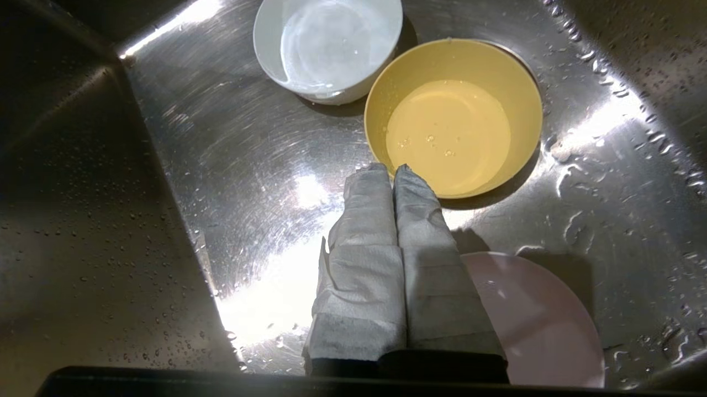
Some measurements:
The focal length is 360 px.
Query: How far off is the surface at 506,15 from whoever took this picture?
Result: 297 millimetres
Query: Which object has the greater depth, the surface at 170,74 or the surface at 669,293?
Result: the surface at 170,74
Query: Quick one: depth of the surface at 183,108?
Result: 339 millimetres
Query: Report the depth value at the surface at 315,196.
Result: 303 millimetres
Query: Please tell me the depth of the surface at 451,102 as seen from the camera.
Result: 282 millimetres
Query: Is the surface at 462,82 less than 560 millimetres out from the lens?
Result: yep
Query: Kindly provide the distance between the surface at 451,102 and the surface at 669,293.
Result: 201 millimetres
